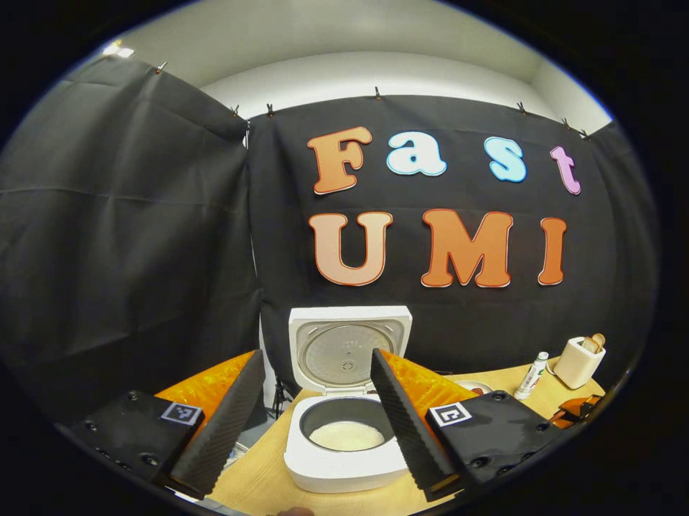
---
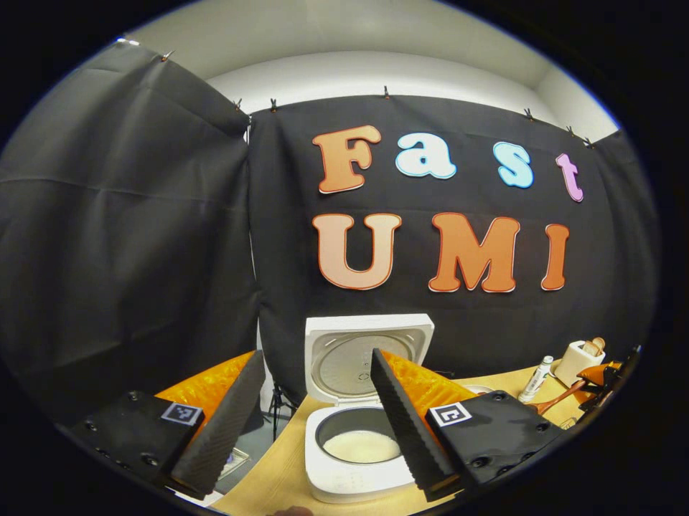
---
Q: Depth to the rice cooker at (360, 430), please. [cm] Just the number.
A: 39.3
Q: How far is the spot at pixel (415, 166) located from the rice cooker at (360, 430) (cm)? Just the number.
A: 91.5
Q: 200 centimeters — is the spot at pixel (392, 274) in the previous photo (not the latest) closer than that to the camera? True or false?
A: True.
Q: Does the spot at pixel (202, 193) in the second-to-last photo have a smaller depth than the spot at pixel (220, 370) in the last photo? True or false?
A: False.
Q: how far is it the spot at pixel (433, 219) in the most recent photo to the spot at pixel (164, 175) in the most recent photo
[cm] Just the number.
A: 83.4
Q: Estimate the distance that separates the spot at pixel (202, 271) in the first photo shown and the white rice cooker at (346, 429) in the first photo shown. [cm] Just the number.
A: 68.2
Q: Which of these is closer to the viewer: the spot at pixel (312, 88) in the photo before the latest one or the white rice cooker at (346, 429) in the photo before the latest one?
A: white rice cooker at (346, 429) in the photo before the latest one
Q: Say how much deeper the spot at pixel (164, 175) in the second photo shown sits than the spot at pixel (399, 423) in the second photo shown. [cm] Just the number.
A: 35.2
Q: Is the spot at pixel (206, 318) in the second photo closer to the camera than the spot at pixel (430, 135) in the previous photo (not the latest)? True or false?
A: True.
